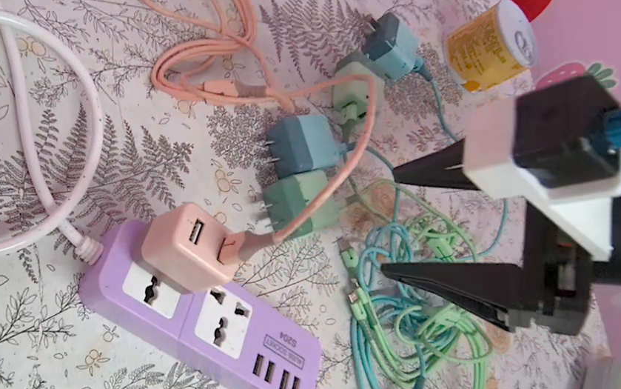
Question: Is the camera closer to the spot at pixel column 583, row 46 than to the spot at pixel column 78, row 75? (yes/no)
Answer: no

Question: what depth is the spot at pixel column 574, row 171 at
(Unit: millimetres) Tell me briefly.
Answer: The spot at pixel column 574, row 171 sits about 232 mm away.

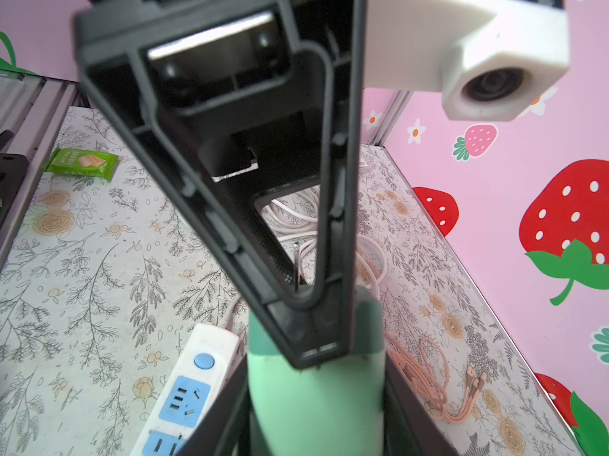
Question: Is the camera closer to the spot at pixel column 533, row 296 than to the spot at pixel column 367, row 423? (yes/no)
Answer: no

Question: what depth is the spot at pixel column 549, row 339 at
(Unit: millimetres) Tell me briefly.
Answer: The spot at pixel column 549, row 339 sits about 431 mm away.

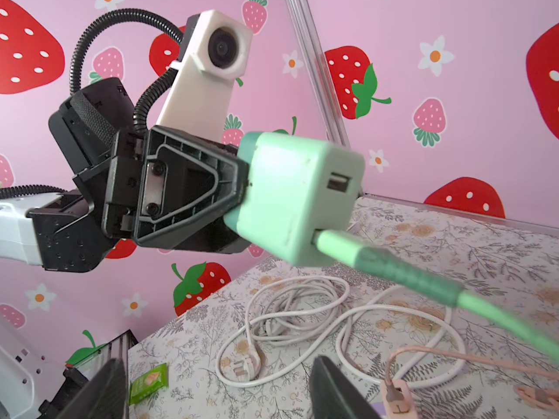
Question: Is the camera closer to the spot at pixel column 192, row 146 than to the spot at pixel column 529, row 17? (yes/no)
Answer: yes

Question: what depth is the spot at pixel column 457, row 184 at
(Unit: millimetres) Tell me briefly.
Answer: The spot at pixel column 457, row 184 sits about 682 mm away.

